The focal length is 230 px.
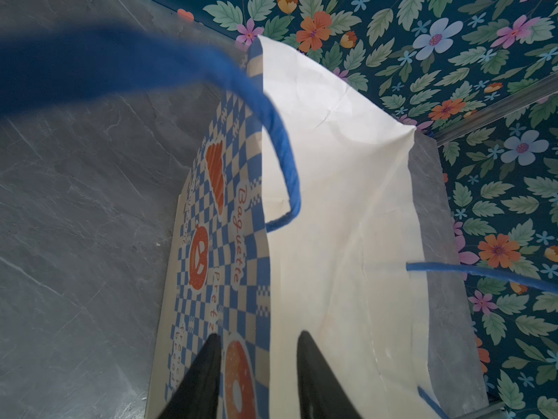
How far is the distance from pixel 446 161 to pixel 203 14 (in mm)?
847

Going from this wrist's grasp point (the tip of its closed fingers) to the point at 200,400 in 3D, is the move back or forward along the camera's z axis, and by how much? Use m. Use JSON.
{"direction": "back", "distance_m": 0.032}

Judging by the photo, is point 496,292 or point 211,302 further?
point 496,292

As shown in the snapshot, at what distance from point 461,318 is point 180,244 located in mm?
752

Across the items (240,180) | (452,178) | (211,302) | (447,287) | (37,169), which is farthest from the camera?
(452,178)

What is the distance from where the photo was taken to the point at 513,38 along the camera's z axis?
0.554m

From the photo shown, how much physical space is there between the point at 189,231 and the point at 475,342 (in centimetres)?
81.6

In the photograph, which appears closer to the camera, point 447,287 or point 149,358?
point 149,358

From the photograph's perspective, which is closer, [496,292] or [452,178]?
[496,292]

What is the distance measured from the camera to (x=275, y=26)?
0.496 meters

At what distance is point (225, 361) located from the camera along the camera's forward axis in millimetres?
113

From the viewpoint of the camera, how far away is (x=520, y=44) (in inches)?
22.37

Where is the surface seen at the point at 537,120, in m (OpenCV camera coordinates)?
(0.678, -0.219, 0.673)

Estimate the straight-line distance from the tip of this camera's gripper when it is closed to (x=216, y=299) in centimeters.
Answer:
5.9

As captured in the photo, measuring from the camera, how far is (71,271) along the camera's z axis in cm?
27.1

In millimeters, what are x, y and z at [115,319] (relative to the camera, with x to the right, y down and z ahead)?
(-209, 132, 282)

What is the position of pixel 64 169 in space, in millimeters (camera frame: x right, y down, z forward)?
(-287, -51, 291)

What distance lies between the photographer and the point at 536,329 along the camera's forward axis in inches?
24.61

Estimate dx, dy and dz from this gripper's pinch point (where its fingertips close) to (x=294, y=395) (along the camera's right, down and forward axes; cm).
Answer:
(2.6, 16.2, 19.5)

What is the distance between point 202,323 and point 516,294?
85.3 cm

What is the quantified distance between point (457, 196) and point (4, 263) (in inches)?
41.70

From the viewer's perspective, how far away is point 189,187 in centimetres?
24.7

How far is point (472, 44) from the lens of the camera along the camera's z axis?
56.3cm

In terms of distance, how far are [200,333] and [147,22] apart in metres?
0.493

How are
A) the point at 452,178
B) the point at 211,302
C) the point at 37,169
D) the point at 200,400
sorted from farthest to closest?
the point at 452,178
the point at 37,169
the point at 211,302
the point at 200,400

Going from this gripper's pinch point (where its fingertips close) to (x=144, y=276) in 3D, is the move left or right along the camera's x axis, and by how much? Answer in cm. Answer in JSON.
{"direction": "left", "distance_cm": 17.9}

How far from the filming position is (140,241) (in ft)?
1.038
